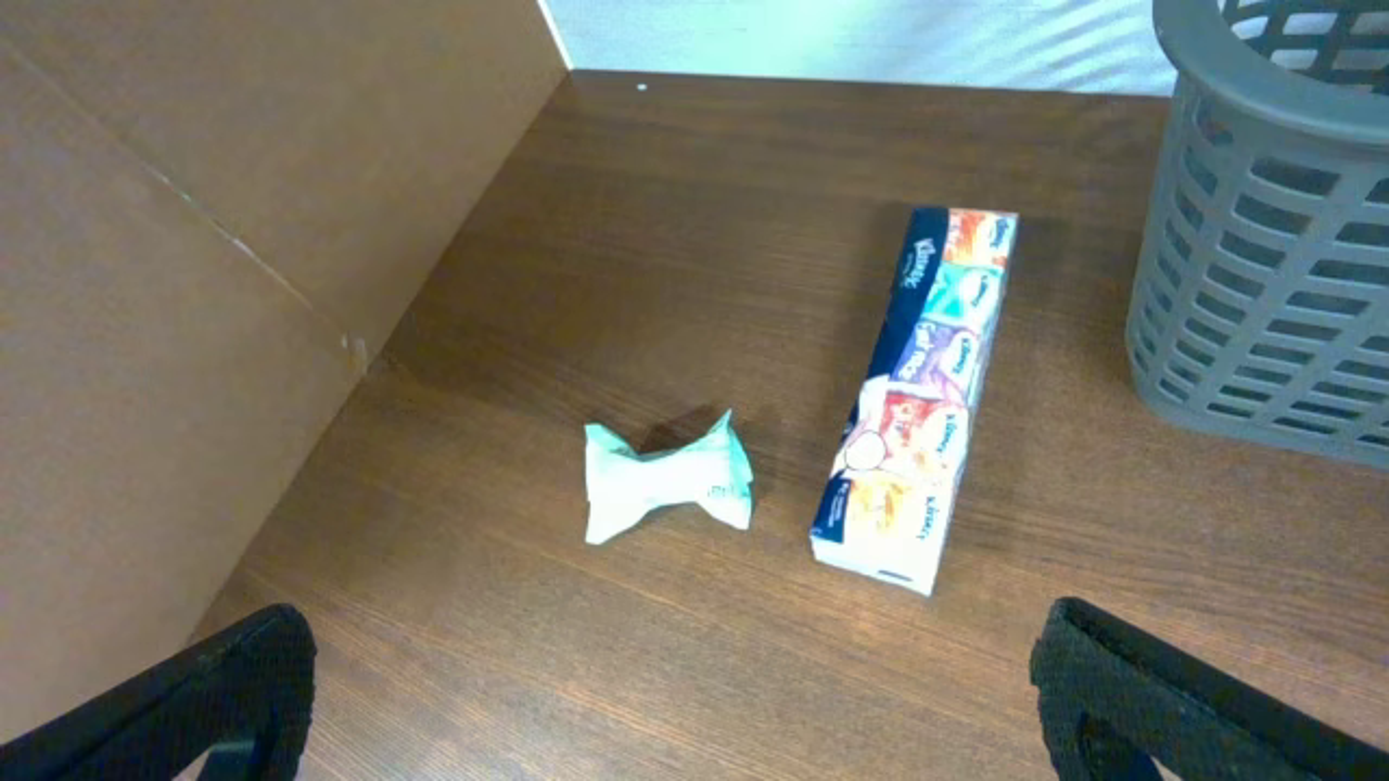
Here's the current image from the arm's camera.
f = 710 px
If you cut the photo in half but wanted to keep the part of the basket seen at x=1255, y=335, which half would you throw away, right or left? left
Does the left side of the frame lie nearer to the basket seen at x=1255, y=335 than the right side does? no
